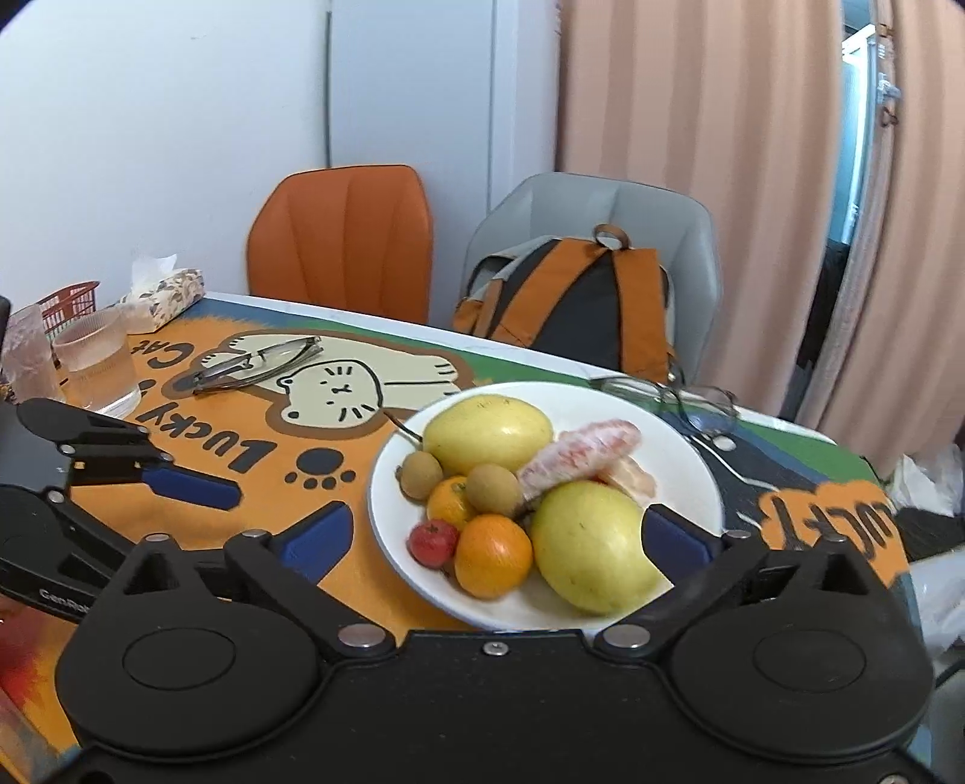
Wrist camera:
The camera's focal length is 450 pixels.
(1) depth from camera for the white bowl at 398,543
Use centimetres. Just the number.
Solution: 22.0
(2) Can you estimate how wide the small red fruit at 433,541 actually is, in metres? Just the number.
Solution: 0.025
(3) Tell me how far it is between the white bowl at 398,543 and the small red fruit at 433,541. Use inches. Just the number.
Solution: 0.8
